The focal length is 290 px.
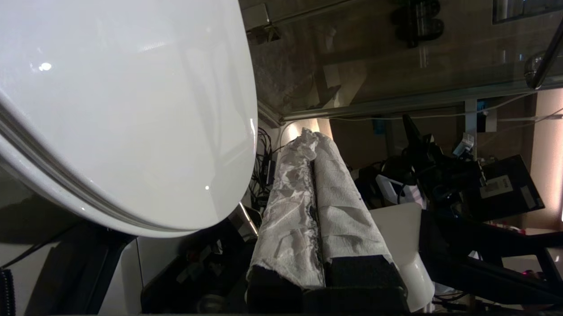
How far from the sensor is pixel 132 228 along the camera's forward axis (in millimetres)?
302

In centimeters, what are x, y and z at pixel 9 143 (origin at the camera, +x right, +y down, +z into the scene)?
(-21.3, -1.2, 22.5)

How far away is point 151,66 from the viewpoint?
0.339 m

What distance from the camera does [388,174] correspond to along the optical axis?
672mm

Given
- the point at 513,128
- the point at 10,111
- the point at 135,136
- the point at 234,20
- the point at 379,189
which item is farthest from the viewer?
the point at 513,128

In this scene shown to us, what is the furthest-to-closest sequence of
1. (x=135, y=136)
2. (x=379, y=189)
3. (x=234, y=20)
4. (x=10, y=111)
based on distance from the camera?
(x=379, y=189) → (x=234, y=20) → (x=135, y=136) → (x=10, y=111)

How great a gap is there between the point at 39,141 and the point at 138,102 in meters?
0.109

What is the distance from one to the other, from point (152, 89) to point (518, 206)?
1.013m

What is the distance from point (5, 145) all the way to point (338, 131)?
1.235m

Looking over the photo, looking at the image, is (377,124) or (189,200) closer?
(189,200)

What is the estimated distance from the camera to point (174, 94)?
36.6 cm

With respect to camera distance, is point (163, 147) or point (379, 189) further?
point (379, 189)

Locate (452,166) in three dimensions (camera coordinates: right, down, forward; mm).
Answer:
(355, 18, 600)

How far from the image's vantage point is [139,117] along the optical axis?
1.067 ft

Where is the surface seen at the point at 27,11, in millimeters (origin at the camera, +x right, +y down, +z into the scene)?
(-214, -124, 243)

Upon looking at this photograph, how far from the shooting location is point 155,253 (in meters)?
0.539

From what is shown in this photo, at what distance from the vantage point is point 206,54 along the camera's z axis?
1.352 ft

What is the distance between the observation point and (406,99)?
115.4 cm

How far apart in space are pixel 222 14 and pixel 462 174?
54.4cm

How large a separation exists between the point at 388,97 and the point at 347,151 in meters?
0.304

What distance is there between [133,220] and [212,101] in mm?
199

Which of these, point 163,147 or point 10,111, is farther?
point 163,147

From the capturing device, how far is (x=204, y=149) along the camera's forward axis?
40.8cm
